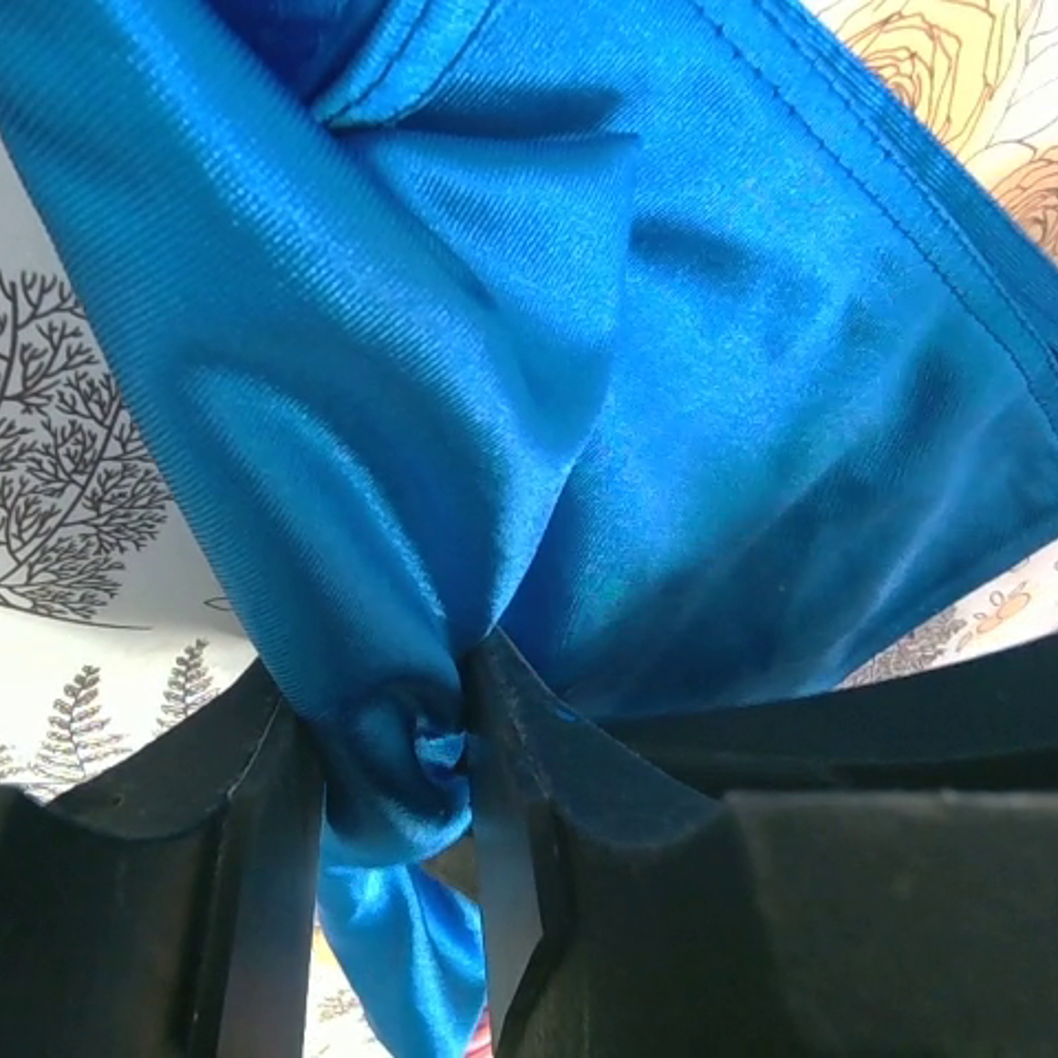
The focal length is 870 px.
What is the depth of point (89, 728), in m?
0.151
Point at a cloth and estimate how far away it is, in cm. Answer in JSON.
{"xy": [468, 358], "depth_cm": 10.4}
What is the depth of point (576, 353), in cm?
11.8
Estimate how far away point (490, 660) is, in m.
0.121
